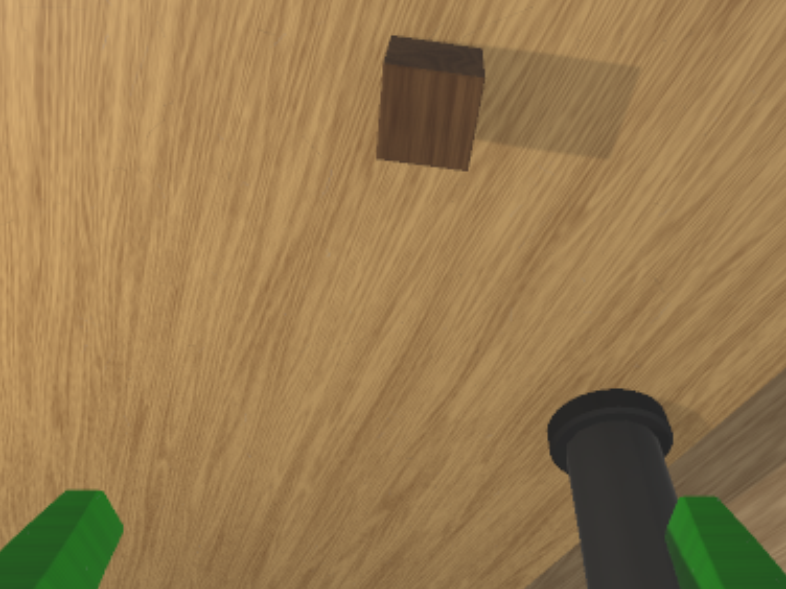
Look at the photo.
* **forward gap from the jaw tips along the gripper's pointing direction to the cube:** 19 cm.
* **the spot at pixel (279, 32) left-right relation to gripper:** Left.
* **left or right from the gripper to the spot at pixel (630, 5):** Right.
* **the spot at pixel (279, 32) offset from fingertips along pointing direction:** 24 cm.
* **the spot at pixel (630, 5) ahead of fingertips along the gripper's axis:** 23 cm.
